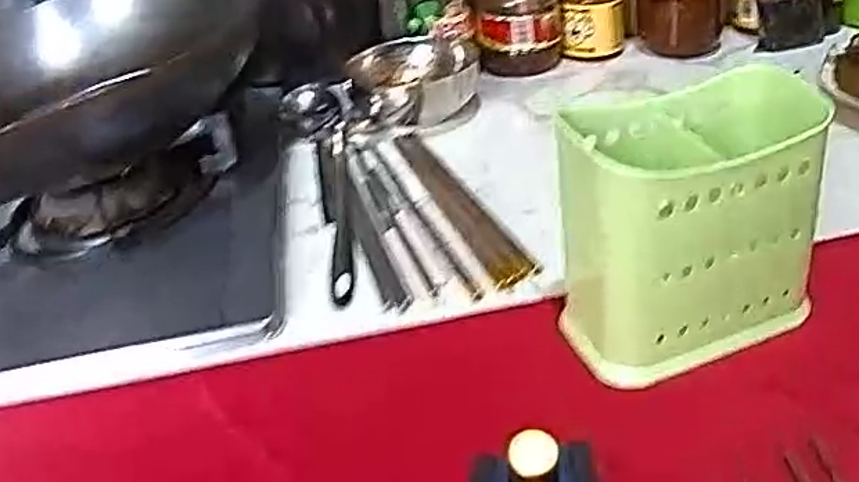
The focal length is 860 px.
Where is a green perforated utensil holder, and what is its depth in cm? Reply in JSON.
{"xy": [696, 229], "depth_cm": 42.8}
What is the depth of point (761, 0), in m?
0.851
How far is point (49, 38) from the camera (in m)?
0.701
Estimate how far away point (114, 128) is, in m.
0.529
